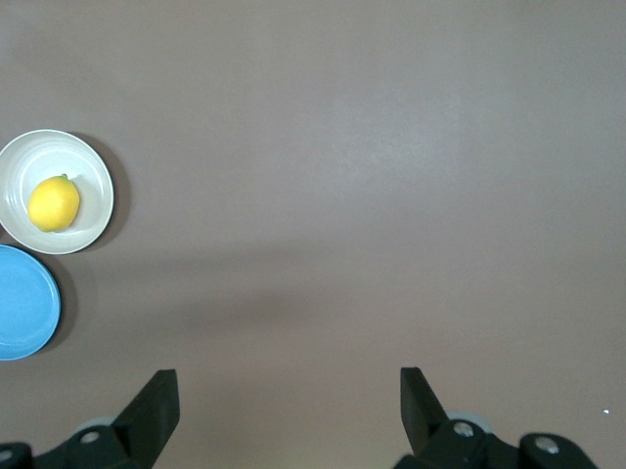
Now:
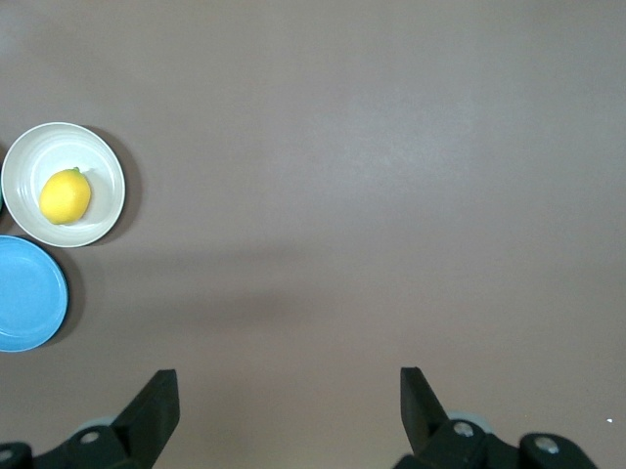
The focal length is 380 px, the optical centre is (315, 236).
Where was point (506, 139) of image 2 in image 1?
[494, 132]
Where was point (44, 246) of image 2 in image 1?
[35, 254]
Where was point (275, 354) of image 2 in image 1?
[269, 355]
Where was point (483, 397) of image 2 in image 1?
[479, 392]
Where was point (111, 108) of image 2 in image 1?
[97, 114]
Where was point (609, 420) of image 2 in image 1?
[606, 411]
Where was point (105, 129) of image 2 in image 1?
[91, 135]
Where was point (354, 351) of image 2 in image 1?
[348, 349]
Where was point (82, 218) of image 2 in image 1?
[72, 224]
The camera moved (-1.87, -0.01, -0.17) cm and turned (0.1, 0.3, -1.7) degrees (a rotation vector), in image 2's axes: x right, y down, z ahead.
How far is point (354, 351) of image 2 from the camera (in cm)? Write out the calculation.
Same point in image 1: (348, 349)
Lens distortion: small
With the camera's turn undone = (348, 349) rotated by (-0.1, -0.3, 1.7) degrees = (343, 351)
Parallax in x = 343 - 354 = -11 px
Pixels from centre = 343 - 315 = 28 px
Depth = (focal length * move right - pixels from centre * move ahead) / parallax = (380 * (-1.87) - 28 * (-0.17)) / (-11) = (-710.6 - (-4.76)) / (-11) = -705.84 / (-11) = 64.2 cm
